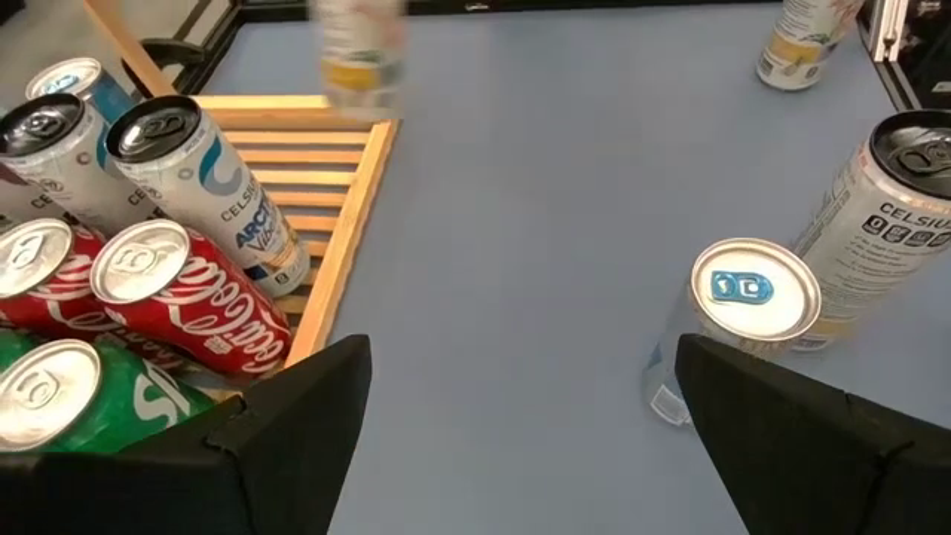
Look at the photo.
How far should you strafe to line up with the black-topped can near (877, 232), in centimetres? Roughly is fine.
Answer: 17 cm to the right to line up with the black-topped can near (877, 232).
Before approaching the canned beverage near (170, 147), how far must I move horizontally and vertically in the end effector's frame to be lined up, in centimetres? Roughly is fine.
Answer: The sideways and vertical offset from the gripper's axis to the canned beverage near (170, 147) is 17 cm to the left and 3 cm up.
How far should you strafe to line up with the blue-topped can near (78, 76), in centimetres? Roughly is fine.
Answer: 29 cm to the left to line up with the blue-topped can near (78, 76).
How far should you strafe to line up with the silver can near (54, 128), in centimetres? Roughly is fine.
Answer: 25 cm to the left to line up with the silver can near (54, 128).
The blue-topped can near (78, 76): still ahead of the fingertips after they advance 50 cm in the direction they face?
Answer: no
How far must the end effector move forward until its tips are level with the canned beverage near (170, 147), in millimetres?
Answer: 159 mm along the approach axis.
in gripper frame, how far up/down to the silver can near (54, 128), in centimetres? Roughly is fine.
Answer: In gripper coordinates, the vertical correction needed to align with the silver can near (54, 128) is 4 cm up.
